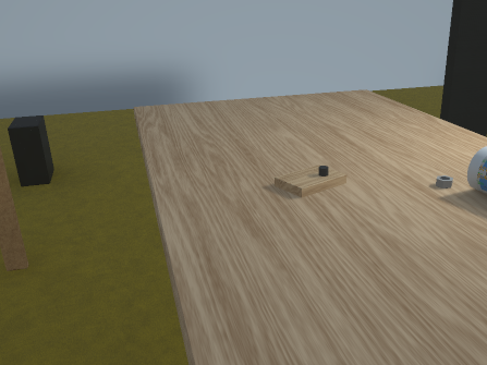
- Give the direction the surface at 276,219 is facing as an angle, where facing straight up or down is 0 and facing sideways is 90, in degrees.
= 0
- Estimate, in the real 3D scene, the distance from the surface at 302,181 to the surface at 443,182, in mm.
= 179
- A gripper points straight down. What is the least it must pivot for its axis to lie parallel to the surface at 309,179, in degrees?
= 89
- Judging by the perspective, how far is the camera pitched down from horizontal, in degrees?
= 20
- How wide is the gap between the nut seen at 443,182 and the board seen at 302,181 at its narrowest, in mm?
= 114
